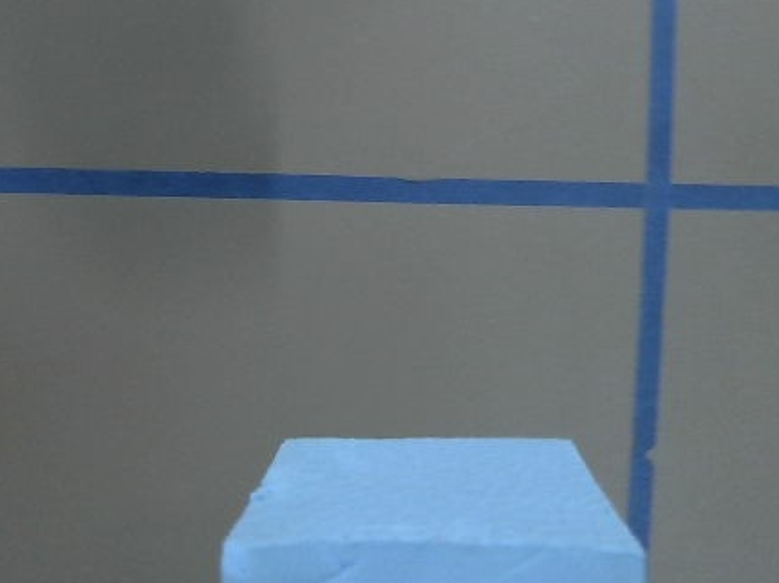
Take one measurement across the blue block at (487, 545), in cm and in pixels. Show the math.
True size ≈ 5.6 cm
Edge pixels: (225, 545), (637, 545)
Size in pixels = 637 - 225 = 412 px
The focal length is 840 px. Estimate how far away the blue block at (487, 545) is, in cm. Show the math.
Distance from the camera = focal length × true size / size in pixels = 840 × 5.6 / 412 = 11.4 cm
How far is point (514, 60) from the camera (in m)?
0.32
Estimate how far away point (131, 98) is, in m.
0.32
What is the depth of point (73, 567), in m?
0.33
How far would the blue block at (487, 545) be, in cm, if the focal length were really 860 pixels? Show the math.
Distance from the camera = focal length × true size / size in pixels = 860 × 5.6 / 412 = 11.7 cm
